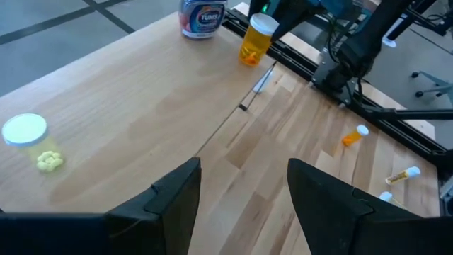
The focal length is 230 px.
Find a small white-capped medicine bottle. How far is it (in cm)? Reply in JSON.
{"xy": [24, 129], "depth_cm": 16.7}
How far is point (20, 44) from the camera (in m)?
1.45
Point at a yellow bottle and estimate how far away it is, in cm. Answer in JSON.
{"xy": [263, 25], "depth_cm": 33.8}
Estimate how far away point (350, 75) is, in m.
0.61
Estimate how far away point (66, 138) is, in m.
0.23
